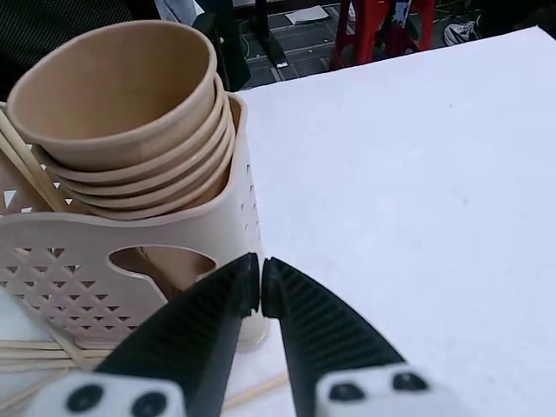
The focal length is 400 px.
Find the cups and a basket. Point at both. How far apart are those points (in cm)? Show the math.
Cups: pixel (114, 96), depth ≈ 17.3 cm
Basket: pixel (88, 270), depth ≈ 19.1 cm
Gap in the image plane ≈ 8.1 cm
Depth gap = 19.1 - 17.3 = 1.8 cm
Distance = √(gap in the image plane² + depth gap²) = √(8.1² + 1.8²) = 8.3 cm
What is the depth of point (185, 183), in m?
0.148
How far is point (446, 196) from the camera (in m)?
0.331
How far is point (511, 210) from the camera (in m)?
0.316
